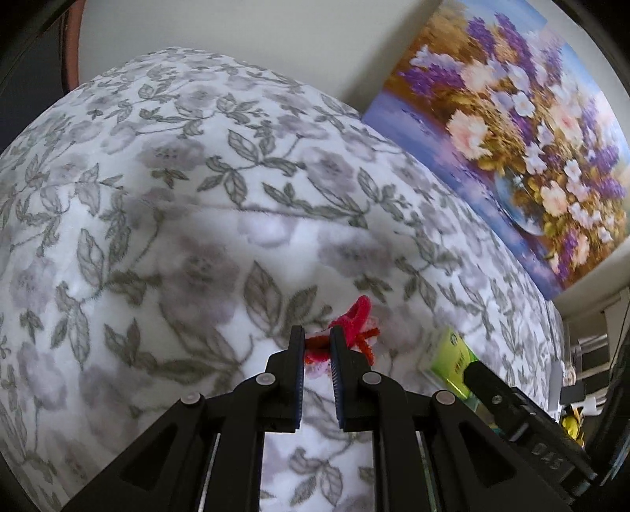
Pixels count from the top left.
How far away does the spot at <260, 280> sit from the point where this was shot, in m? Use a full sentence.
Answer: The estimated depth of the spot at <260, 280> from the camera is 0.173 m.
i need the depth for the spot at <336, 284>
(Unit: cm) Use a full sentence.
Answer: The spot at <336, 284> sits 19.5 cm from the camera.
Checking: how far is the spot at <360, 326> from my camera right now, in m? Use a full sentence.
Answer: The estimated depth of the spot at <360, 326> from the camera is 0.133 m.
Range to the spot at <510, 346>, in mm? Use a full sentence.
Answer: The camera sees the spot at <510, 346> at a depth of 255 mm.
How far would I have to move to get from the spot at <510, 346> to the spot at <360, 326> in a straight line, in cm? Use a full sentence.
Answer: The straight-line distance between the spot at <510, 346> and the spot at <360, 326> is 30.1 cm.
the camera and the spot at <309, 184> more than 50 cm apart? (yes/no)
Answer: no
